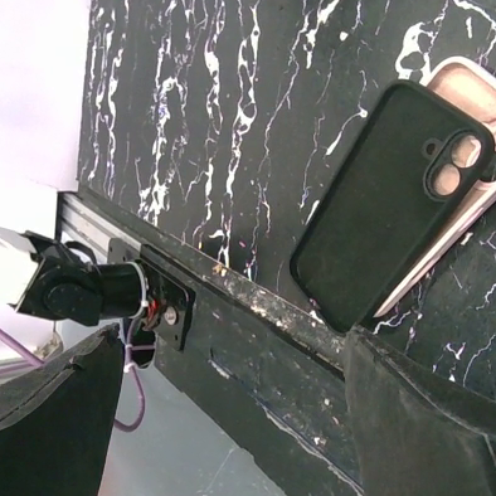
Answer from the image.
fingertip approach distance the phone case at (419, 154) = 148 millimetres
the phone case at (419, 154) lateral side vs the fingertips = right
